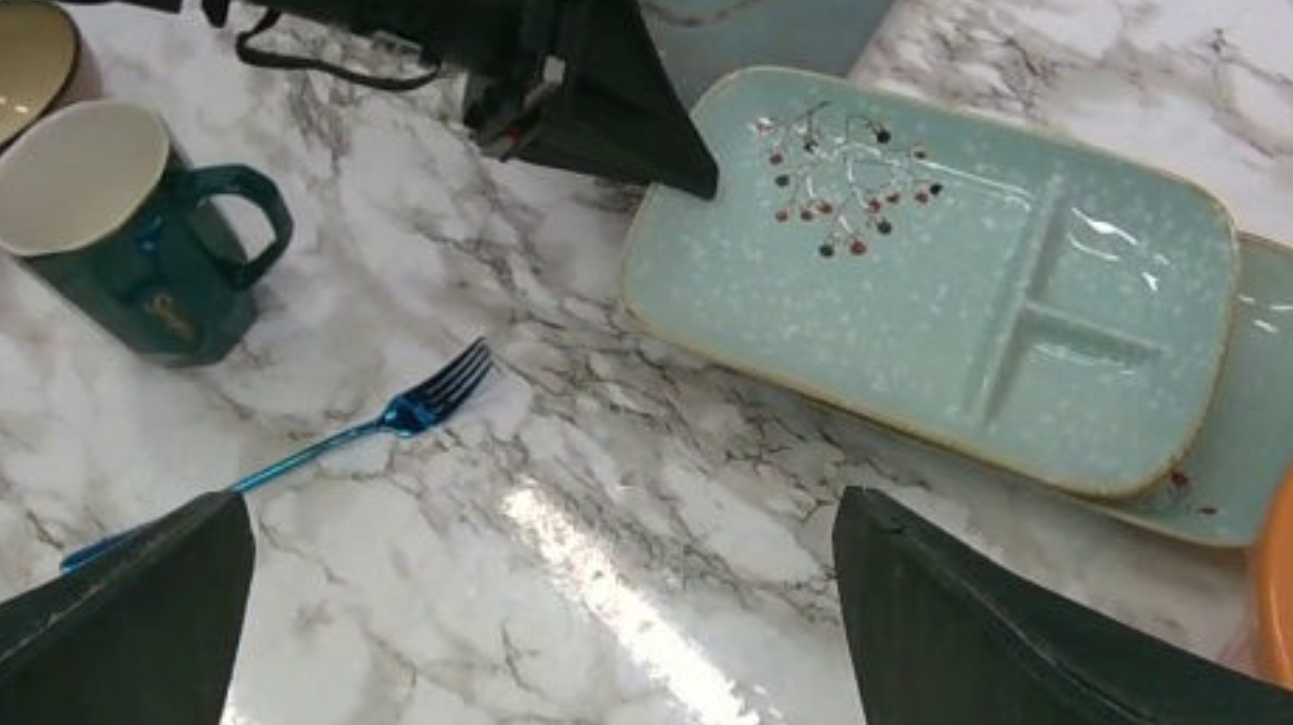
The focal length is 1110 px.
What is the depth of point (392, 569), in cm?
45.7
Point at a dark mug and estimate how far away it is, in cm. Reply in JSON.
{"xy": [91, 198], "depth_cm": 45.2}
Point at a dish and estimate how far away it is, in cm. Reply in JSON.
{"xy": [1285, 372], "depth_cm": 39.2}
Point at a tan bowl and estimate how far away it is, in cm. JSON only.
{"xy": [4, 63], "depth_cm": 61.7}
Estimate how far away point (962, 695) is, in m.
0.099
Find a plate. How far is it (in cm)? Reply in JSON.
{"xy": [1004, 293], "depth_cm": 41.4}
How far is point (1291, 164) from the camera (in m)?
0.469
